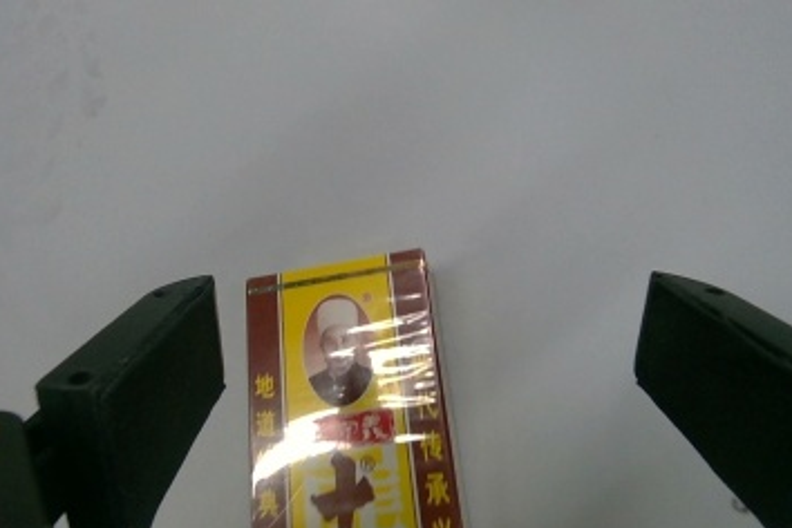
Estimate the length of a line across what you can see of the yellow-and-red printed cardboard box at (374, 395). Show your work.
Physical size ≈ 5.8 cm
Edges: (252, 399), (444, 393)
Size in pixels = √((444 − 252)² + (399 − 393)²) = 192 px
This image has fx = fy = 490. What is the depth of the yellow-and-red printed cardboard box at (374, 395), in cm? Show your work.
Distance from the camera = focal length × physical size / size in pixels = 490 × 5.8 / 192 = 14.8 cm
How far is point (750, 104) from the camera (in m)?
0.162
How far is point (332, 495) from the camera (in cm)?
13.4
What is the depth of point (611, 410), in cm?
14.6
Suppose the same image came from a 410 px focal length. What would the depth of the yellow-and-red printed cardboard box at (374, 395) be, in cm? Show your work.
Distance from the camera = focal length × physical size / size in pixels = 410 × 5.8 / 192 = 12.4 cm
